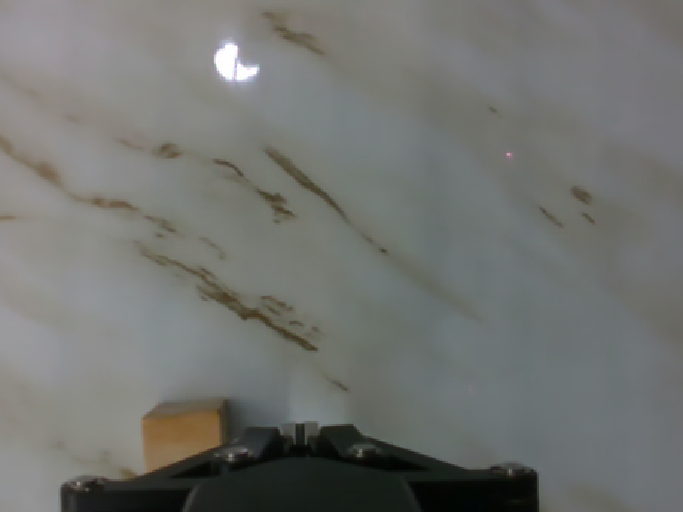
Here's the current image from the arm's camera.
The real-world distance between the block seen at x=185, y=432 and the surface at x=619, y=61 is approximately 24.2cm.
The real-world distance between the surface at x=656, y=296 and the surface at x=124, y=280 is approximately 22.9cm.
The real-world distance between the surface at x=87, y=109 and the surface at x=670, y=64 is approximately 25.6cm.
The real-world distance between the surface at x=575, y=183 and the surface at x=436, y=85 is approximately 7.4cm.
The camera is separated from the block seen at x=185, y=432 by 25.3cm.
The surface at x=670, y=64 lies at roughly 30.4cm from the camera.
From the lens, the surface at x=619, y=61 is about 30.2cm away.
